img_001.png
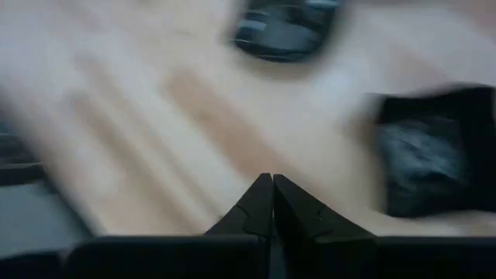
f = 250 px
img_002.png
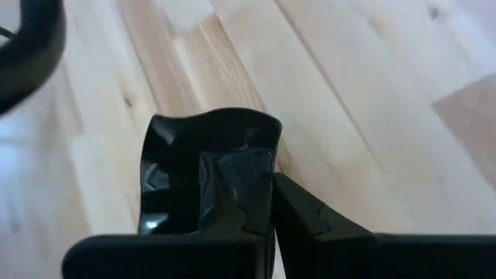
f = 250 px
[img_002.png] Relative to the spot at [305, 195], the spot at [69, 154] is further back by 0.144 metres.
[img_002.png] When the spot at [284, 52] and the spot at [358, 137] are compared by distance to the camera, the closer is the spot at [358, 137].
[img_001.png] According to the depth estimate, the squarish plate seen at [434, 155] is 0.179 metres from the camera.
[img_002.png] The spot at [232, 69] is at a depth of 0.191 metres.
